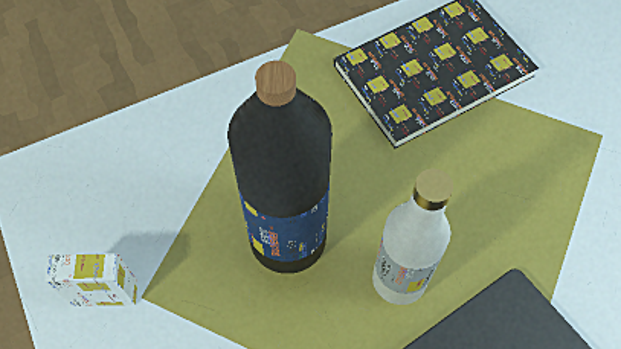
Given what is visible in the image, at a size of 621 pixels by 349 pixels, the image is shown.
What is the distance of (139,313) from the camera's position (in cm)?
72.4

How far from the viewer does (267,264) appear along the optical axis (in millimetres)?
735

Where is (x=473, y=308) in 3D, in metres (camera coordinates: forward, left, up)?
(0.716, -0.172, -0.143)

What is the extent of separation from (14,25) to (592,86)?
1.826 m

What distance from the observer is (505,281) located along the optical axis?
73.1cm

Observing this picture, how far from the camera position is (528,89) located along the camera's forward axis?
0.862m

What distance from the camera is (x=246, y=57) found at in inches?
80.02

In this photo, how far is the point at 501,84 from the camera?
844 mm

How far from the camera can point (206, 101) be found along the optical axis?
0.854 metres

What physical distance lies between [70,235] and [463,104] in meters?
0.496

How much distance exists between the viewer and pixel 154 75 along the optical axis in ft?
6.567

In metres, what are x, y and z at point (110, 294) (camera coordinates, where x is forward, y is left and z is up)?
(0.693, 0.212, -0.127)
